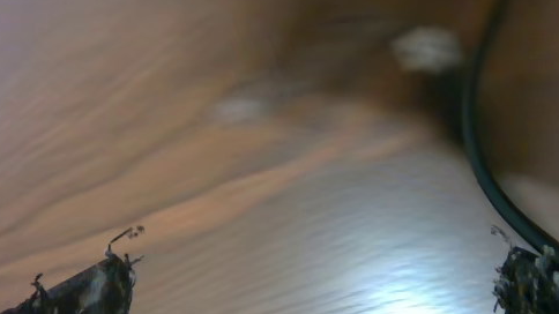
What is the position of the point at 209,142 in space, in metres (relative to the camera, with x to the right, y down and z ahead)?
(-0.031, -0.006, 0.168)

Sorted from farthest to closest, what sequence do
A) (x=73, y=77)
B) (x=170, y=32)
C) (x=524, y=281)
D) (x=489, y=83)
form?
(x=73, y=77)
(x=170, y=32)
(x=489, y=83)
(x=524, y=281)

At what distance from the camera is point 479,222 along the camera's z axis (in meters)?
0.130

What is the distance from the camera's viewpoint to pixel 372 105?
0.139m

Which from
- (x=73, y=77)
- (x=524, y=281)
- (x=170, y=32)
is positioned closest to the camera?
(x=524, y=281)

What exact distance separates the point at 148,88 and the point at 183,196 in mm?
53

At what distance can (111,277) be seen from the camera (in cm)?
9.3

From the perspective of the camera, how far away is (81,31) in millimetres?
187

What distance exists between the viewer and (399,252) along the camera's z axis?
14.3 centimetres

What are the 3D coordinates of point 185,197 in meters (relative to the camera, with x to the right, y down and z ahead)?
(-0.043, 0.019, 0.177)

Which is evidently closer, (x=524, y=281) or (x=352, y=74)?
(x=524, y=281)

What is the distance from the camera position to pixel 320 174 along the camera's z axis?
0.495ft

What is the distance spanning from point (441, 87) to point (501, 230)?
0.055m

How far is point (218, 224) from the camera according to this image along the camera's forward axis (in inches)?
6.78

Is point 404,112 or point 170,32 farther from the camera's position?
point 170,32

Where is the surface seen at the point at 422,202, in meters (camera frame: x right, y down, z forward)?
(0.054, 0.017, 0.137)

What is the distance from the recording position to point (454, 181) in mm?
132

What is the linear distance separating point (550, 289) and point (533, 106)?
7.1 centimetres

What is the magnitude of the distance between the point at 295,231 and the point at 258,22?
0.088m

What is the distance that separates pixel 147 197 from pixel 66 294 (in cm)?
10.9

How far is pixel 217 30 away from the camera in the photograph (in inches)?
6.29

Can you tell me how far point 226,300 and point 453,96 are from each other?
0.132 m

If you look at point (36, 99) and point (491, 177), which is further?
point (36, 99)
